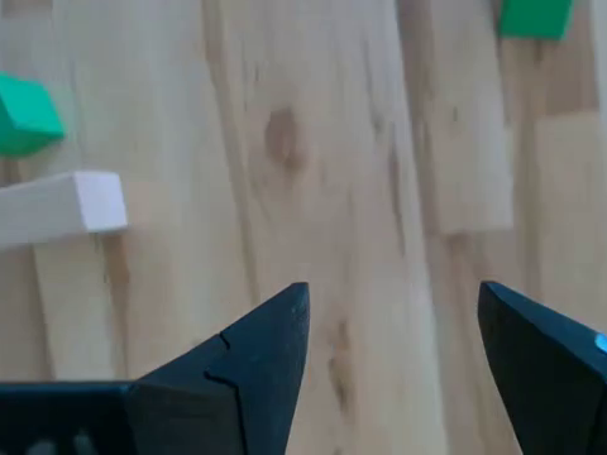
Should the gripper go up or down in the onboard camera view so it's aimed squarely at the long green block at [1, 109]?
up
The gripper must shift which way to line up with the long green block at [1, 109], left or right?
left
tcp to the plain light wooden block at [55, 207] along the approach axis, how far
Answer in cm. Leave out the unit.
9.0
